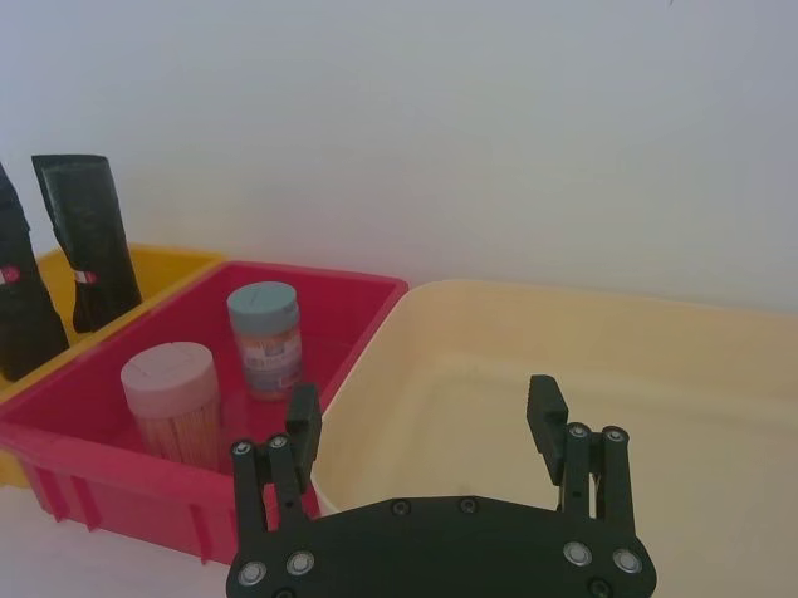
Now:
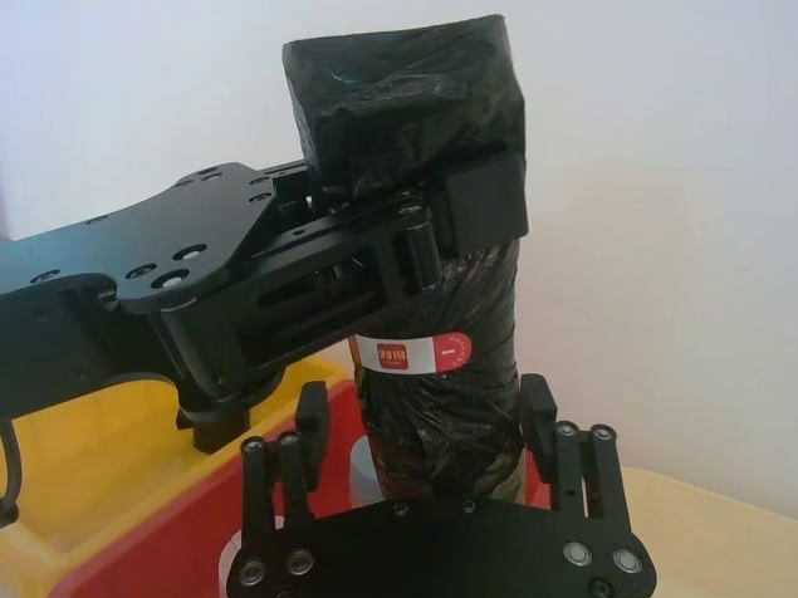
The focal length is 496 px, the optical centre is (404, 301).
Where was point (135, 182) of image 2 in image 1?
out of view
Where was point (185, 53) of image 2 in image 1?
out of view
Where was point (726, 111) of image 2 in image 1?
out of view
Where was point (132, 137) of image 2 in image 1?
out of view
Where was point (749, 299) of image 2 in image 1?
[521, 131]
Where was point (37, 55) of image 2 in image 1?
out of view
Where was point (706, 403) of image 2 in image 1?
[508, 223]
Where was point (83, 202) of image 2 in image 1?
out of view
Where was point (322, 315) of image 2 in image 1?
moved
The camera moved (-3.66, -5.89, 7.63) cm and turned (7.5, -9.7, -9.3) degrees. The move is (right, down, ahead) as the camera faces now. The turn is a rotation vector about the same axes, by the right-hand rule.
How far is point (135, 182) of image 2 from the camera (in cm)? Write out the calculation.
In image 1: out of view, so can't triangulate
Depth ≈ 55.3 cm
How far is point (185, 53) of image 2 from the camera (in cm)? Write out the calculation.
In image 1: out of view, so can't triangulate
Depth ≈ 45.1 cm
